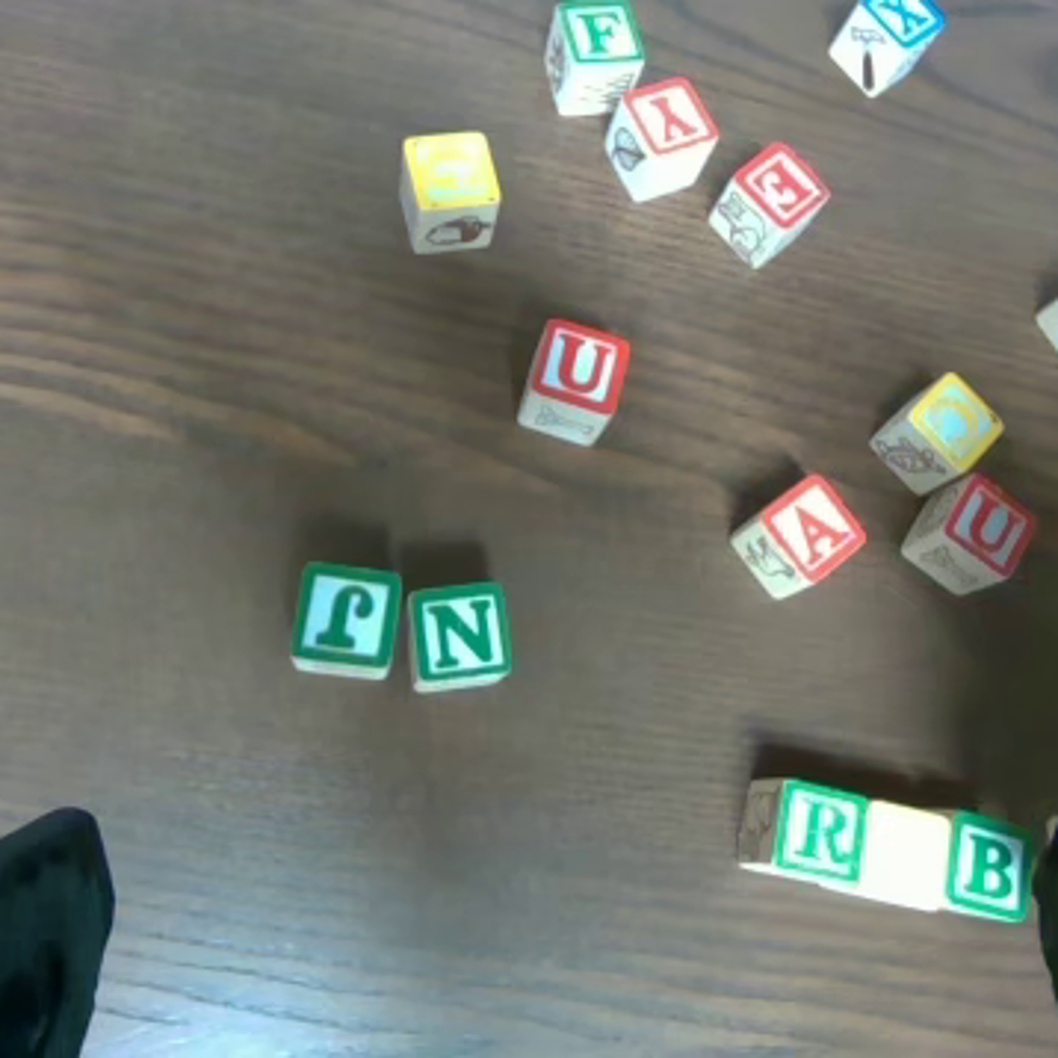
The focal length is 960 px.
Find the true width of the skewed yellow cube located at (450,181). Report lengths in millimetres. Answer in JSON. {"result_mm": 34}
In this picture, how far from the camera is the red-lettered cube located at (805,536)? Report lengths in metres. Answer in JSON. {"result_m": 0.332}
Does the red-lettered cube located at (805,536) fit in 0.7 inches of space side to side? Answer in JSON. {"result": false}
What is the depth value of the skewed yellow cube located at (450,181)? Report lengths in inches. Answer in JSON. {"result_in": 13.4}
